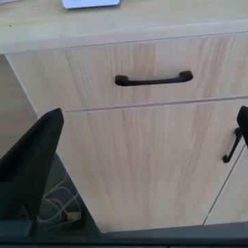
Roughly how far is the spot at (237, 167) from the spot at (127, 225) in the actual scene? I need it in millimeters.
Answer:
about 559mm
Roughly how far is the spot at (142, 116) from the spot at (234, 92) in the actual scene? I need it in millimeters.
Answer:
about 196mm
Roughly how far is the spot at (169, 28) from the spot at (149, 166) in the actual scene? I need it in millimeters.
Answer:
about 394mm
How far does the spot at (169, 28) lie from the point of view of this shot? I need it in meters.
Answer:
about 0.337m
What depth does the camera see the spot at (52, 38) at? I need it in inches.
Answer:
about 13.2in
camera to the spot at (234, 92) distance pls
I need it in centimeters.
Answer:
about 45.8cm
